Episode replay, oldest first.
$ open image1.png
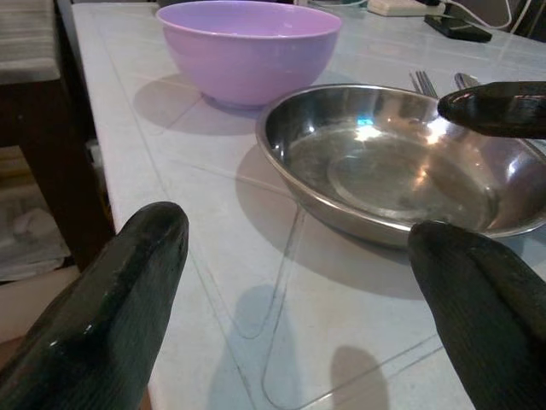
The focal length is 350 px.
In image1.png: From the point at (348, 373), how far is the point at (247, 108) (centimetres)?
Around 21.3 cm.
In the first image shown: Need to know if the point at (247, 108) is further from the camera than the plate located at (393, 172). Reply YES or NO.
YES
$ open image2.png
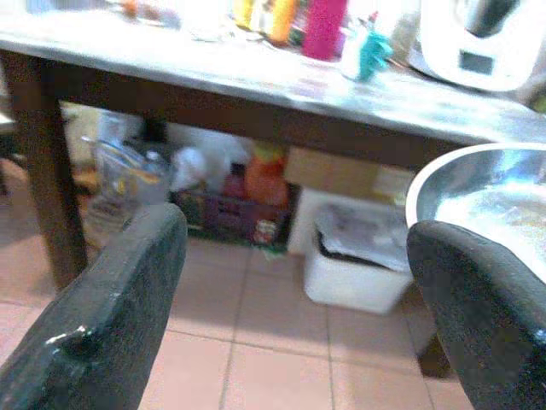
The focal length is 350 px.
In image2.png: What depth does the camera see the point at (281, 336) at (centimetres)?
Looks like 98.6 cm.
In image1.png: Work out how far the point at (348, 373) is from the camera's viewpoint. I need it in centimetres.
The point at (348, 373) sits about 12.2 cm away.
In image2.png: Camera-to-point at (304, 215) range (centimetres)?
Roughly 117.7 cm from the viewpoint.
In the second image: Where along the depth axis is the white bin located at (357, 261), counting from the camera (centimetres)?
It's about 99.0 cm away.
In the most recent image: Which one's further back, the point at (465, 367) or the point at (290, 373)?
the point at (290, 373)
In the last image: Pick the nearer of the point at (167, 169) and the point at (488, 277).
The point at (488, 277) is closer to the camera.
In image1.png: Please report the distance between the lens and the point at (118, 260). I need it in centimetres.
Estimated at 6.8 cm.
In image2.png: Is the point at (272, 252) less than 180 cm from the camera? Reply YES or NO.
YES
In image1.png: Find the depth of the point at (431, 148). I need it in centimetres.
I'd estimate 23.7 cm.
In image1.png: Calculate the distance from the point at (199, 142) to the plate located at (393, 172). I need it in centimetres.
The distance is about 13.3 cm.
